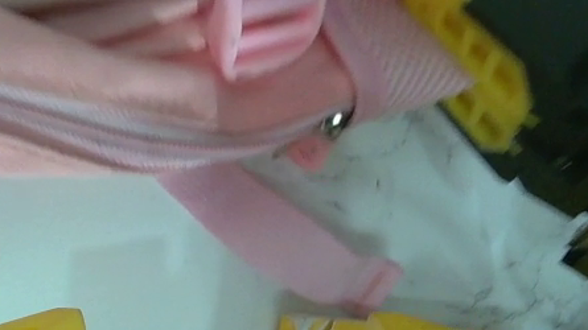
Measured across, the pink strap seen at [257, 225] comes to 2.7 centimeters.
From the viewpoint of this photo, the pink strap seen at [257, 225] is 18.7 centimeters away.
